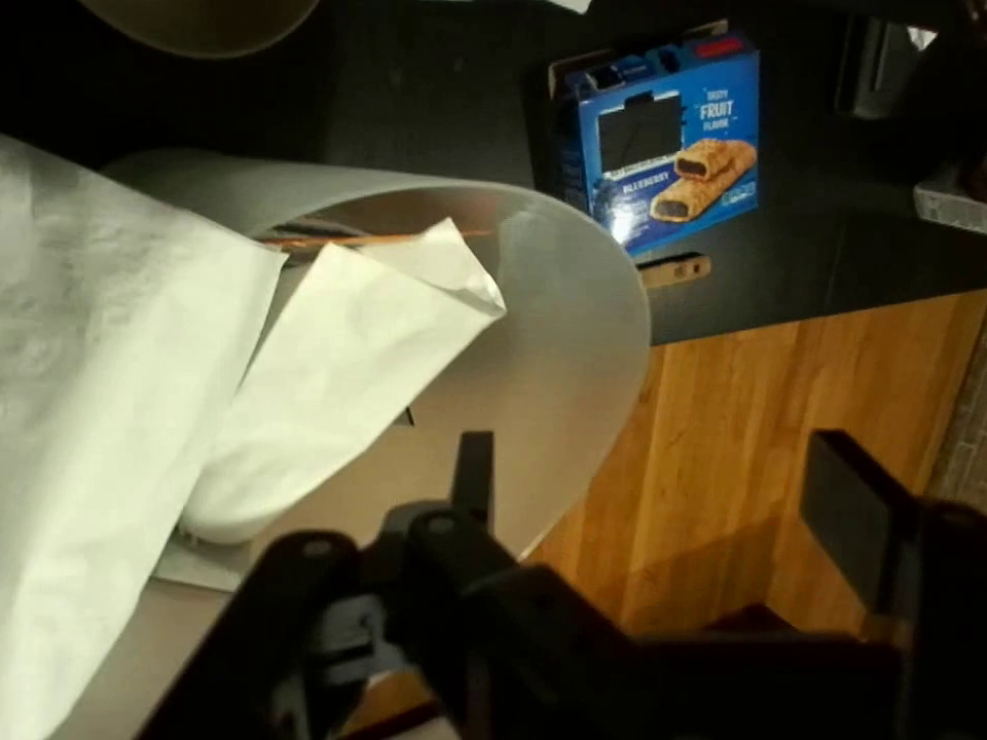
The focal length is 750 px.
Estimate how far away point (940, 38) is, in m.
0.836
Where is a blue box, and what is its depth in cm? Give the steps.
Pixel: (656, 109)
Opposite edges: (642, 54), (687, 233)
Span in the image = √((687 - 642)² + (233 - 54)²) = 185 px
Real span ≈ 16.6 cm
Distance = focal length · real span / span in the image = 750 · 16.6 / 185 = 67.3 cm
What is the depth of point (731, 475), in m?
2.400
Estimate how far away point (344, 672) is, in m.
0.114
